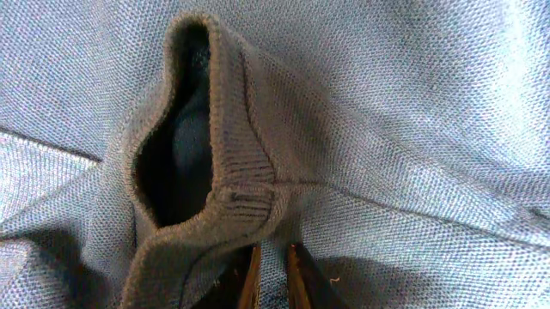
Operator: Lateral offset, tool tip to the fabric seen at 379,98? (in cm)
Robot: I'd say 3.4 centimetres to the right.
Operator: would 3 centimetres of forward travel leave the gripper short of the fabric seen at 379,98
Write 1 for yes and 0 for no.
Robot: 0
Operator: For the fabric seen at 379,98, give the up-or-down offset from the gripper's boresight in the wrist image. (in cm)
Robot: About 4.9 centimetres up.
